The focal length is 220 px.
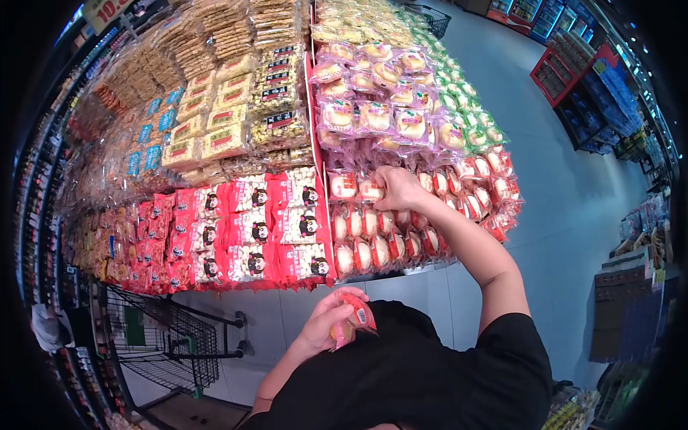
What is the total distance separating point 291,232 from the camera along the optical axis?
0.414 meters

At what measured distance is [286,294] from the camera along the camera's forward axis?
57.46 inches

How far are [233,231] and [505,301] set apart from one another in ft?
1.723

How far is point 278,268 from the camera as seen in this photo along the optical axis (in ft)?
1.412

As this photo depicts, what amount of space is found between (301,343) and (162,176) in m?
0.466

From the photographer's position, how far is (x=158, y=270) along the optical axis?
40.3 cm

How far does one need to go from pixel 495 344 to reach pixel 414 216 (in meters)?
0.359

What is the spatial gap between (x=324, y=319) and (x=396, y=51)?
581 mm

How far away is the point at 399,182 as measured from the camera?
42.3 cm

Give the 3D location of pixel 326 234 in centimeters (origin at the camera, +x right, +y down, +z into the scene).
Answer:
(-3.3, 3.7, 42.5)

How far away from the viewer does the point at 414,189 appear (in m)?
0.415

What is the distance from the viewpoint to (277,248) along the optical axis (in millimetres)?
431

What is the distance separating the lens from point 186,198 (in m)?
0.464

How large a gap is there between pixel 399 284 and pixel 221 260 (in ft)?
4.578

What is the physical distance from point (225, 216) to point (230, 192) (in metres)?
0.061

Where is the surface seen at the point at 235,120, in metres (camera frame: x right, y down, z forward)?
(-0.216, -0.186, 0.372)

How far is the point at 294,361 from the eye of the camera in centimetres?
33.3

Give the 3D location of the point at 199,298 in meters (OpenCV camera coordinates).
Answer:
(-1.143, 0.661, 1.379)
